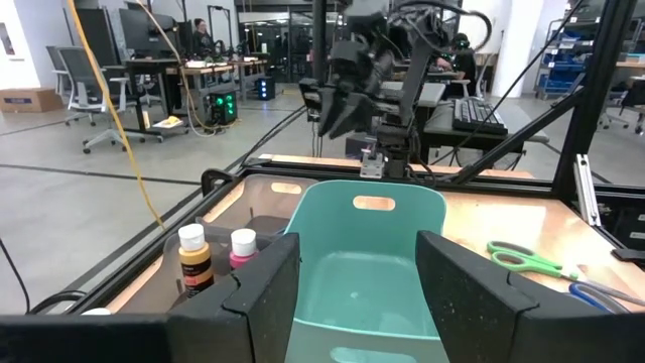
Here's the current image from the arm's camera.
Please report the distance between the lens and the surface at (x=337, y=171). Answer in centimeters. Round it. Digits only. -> 83
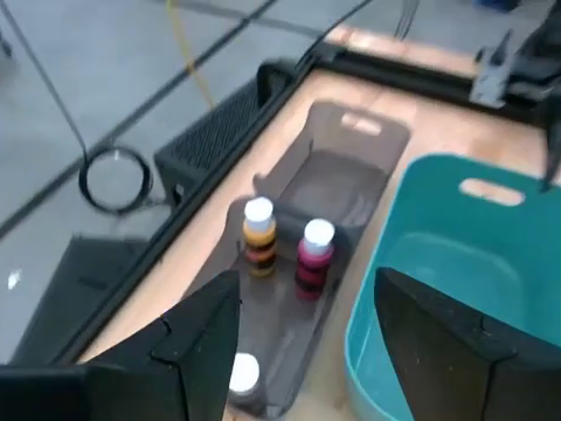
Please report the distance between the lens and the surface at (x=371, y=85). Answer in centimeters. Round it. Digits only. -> 68
